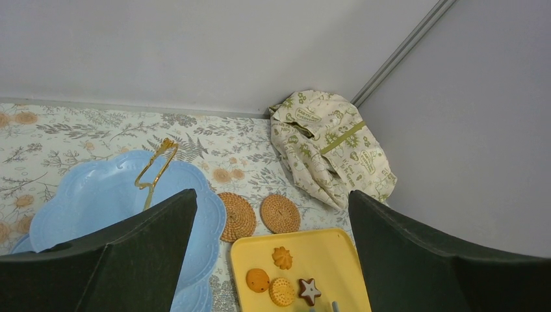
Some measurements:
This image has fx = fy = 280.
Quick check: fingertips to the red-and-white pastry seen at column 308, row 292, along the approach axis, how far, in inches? Close to 2.4 in.
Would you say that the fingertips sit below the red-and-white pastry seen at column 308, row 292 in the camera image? No.
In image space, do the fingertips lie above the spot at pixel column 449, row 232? Yes.
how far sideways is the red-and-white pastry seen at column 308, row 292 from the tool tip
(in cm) 6.2 cm right, approximately.
